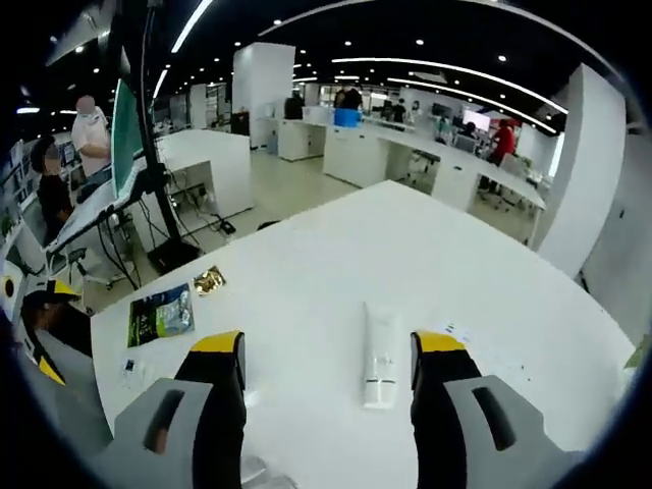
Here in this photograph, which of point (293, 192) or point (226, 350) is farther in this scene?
point (293, 192)

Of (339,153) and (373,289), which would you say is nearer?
(373,289)

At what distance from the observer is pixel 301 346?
0.296 meters

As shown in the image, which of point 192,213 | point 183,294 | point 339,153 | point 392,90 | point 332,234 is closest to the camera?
point 183,294

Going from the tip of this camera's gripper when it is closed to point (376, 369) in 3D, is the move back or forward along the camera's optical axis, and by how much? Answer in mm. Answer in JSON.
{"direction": "forward", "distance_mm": 132}

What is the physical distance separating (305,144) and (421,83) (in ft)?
12.503

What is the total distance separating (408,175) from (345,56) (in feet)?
11.804

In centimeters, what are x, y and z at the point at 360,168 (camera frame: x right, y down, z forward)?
(41.0, -90.5, 260.6)

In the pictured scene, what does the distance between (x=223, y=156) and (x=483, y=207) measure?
364.9 cm

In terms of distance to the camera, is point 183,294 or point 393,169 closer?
point 183,294

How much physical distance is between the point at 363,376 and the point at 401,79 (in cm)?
621.9

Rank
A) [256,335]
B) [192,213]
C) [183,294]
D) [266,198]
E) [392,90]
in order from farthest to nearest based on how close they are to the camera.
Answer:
1. [392,90]
2. [266,198]
3. [192,213]
4. [183,294]
5. [256,335]

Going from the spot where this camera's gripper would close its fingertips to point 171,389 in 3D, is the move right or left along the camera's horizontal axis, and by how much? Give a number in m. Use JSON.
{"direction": "left", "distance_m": 0.061}

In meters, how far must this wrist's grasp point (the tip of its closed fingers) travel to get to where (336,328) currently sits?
0.218

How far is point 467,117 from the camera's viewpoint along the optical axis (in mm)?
3232

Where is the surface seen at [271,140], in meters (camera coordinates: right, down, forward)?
(-1.068, -1.904, 3.698)

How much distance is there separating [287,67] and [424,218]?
4513 mm

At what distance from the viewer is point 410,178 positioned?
10.294 ft

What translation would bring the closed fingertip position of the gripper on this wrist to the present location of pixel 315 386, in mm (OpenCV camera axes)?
(-28, 145, 118)

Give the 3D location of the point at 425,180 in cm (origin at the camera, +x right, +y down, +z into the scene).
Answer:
(153.0, -93.0, 305.1)

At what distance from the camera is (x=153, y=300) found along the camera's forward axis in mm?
316

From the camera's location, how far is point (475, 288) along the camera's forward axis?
1.327ft

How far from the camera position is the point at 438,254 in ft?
1.657

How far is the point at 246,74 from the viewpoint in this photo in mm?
3093

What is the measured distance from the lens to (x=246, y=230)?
1.779 meters

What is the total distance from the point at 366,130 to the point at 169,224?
2.531 m

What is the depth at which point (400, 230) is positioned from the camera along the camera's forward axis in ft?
1.905
